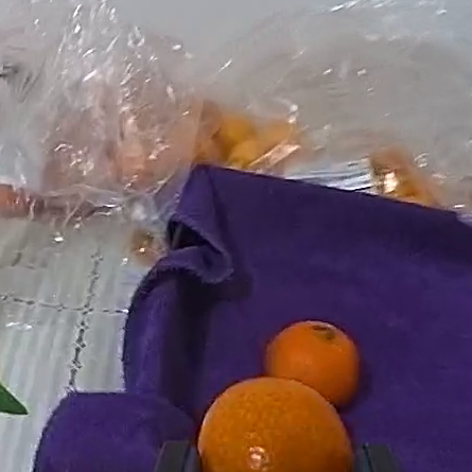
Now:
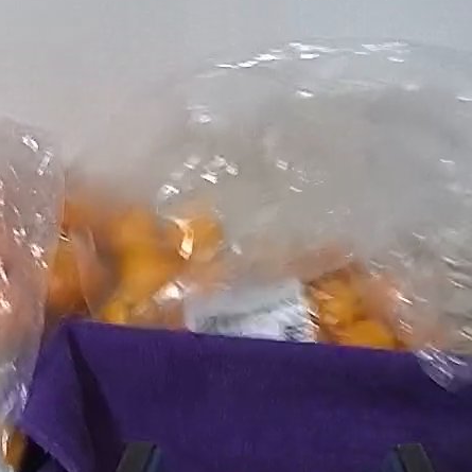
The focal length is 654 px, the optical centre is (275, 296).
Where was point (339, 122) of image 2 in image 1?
[397, 56]
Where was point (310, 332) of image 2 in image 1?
[375, 191]
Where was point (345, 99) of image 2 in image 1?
[401, 40]
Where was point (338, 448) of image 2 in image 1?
[394, 274]
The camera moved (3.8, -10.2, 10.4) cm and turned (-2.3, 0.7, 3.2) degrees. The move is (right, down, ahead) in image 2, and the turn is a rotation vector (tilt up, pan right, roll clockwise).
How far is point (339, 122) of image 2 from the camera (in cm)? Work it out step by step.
Match in image 1: (397, 56)
Lens distortion: too large to triangulate
Depth: about 31.9 cm
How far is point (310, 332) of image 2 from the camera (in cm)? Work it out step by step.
Match in image 1: (375, 191)
Lens distortion: small
Corrected for the turn = (375, 191) rotated by (2.3, -0.7, -3.2) degrees = (361, 159)
Parallax in y = 159 - 332 = -173 px
Pixels from centre = 159 - 296 = -137 px
Depth = (focal length * move down - pixels from centre * move ahead) / parallax = (654 * (-10.2) - (-137) * 10.4) / (-173) = (-6670.8 - (-1424.8)) / (-173) = -5246 / (-173) = 30.3 cm
